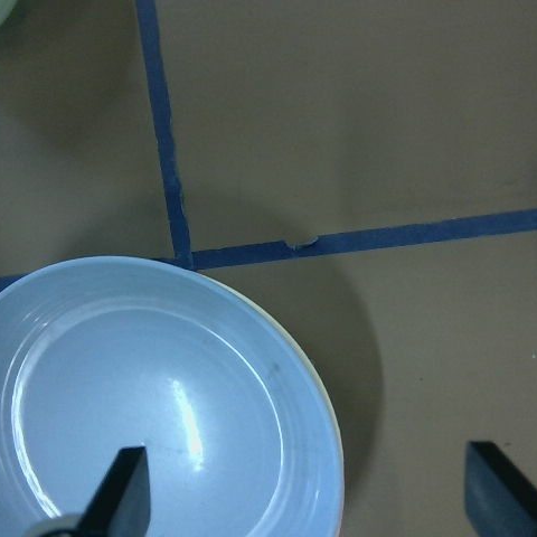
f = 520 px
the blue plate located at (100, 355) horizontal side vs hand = left
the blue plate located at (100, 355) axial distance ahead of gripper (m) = 0.115
